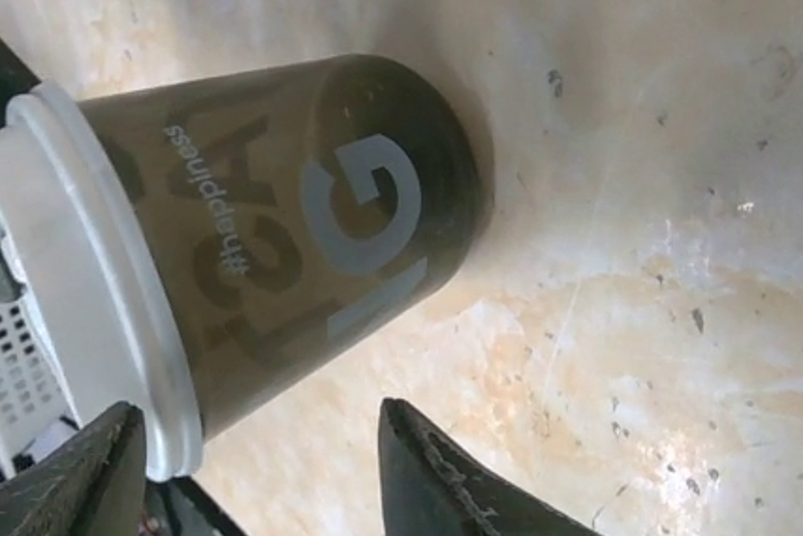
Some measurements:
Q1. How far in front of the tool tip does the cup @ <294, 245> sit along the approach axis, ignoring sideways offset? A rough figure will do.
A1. 4 cm

